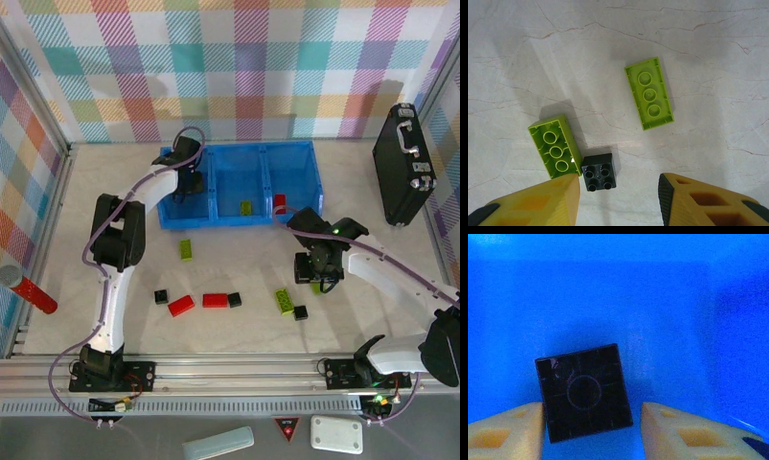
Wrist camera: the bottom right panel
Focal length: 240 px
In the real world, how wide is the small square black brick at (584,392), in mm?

around 31 mm

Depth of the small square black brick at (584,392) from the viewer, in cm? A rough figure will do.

around 9 cm

